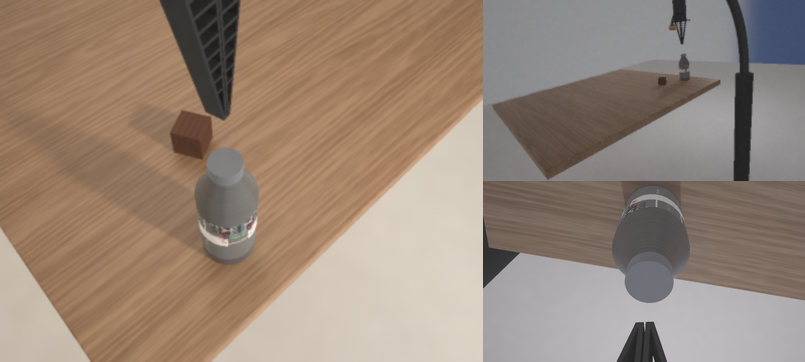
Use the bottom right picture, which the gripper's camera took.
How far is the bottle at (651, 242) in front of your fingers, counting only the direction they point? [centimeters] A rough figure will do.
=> I'd say 8 centimeters.
